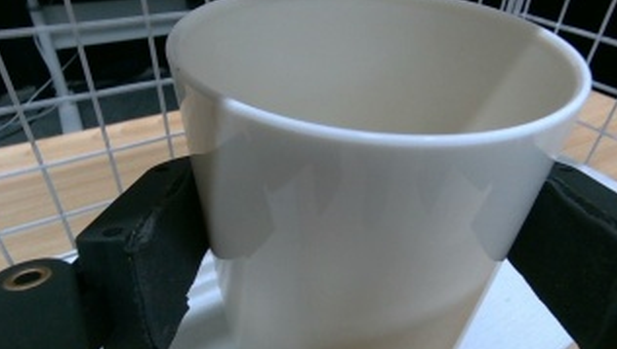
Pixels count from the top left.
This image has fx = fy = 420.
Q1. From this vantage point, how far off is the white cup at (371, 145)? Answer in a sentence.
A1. The camera is separated from the white cup at (371, 145) by 0.053 meters.

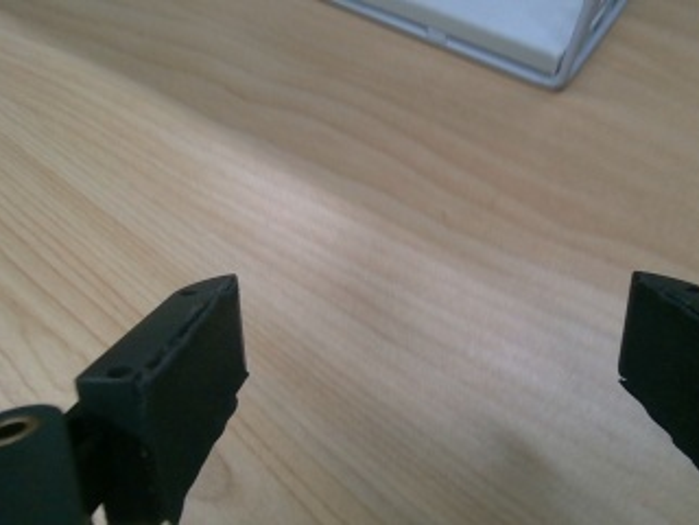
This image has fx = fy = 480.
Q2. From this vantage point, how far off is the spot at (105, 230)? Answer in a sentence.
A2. The camera is separated from the spot at (105, 230) by 0.163 meters.

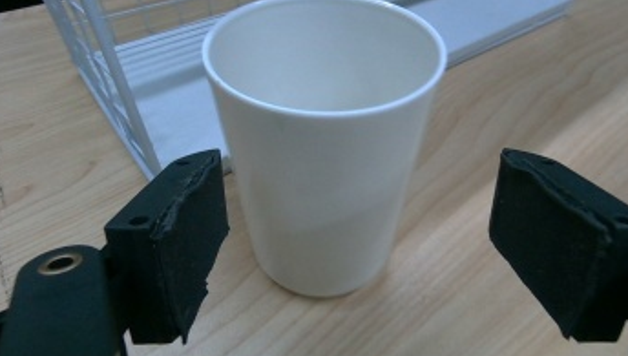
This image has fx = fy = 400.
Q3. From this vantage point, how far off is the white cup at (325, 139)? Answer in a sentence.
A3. The camera is separated from the white cup at (325, 139) by 0.109 meters.

